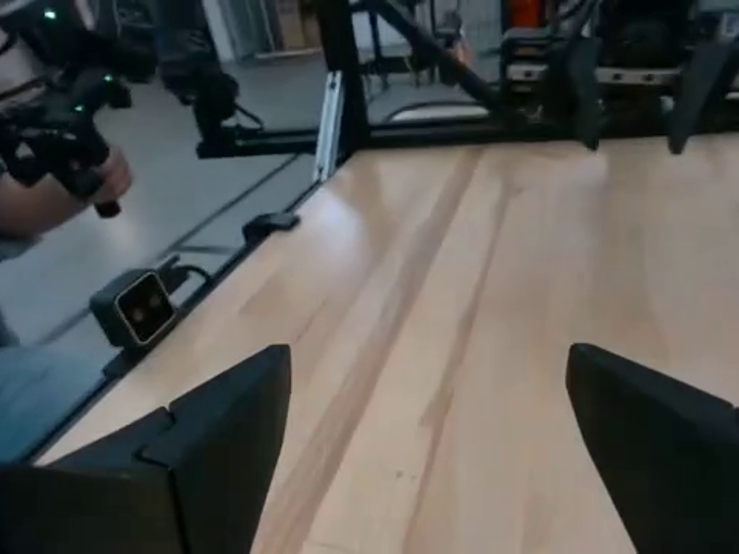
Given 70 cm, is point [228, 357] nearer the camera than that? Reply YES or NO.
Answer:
YES.
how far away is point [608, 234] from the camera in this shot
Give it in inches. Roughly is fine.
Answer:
About 16 in.
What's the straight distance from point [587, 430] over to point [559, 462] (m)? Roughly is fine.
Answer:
About 0.16 m.
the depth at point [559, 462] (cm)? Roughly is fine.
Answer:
About 24 cm.
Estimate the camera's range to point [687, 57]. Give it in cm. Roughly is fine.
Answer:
About 32 cm.
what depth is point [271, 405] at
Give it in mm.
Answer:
About 92 mm.
